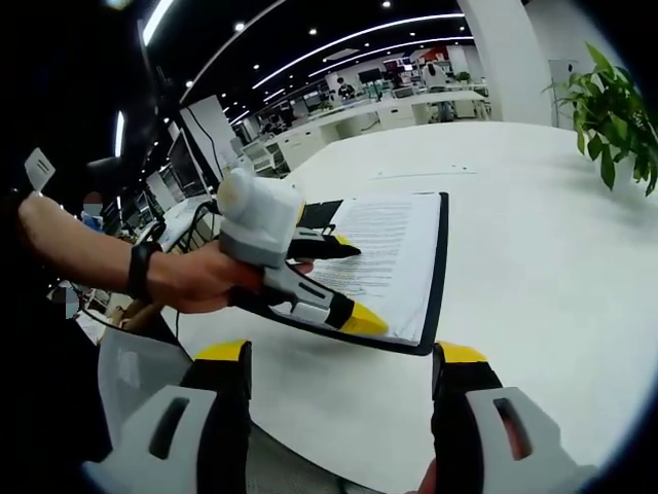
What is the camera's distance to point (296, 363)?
0.782 ft

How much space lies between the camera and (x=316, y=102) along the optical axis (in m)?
4.835

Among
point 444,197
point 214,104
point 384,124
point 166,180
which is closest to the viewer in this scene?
point 444,197

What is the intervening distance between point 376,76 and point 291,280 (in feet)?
20.129

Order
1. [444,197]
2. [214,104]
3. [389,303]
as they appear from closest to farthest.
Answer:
[389,303], [444,197], [214,104]

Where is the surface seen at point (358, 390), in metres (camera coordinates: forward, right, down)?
(0.190, 0.022, 0.142)

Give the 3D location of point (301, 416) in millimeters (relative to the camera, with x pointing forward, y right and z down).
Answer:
(183, -38, 177)

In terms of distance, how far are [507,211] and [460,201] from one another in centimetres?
9.6

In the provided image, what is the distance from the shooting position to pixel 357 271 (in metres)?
0.307

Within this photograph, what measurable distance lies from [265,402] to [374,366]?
0.456 ft

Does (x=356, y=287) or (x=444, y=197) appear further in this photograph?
(x=444, y=197)

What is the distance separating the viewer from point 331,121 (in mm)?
2342

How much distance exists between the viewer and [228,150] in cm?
378.5

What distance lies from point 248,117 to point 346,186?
5616 mm

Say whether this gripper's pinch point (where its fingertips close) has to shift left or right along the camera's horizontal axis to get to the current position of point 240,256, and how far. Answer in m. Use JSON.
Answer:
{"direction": "left", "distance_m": 0.088}

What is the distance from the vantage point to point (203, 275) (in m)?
0.172

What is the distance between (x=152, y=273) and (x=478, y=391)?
25.2 centimetres

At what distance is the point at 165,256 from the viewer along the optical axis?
0.169 metres

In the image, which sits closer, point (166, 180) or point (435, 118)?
point (435, 118)

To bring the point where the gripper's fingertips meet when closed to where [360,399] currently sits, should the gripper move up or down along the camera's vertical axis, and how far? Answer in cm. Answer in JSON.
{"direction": "down", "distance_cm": 8.6}

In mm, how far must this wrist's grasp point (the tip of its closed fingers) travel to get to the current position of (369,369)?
105

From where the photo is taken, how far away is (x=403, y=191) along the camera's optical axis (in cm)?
44.5

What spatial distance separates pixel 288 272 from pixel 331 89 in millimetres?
6333

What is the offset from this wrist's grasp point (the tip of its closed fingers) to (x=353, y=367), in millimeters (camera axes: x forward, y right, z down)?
(86, 14, 64)

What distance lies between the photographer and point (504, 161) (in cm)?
40.5

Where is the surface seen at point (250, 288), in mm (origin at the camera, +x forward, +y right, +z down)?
(193, -82, 35)
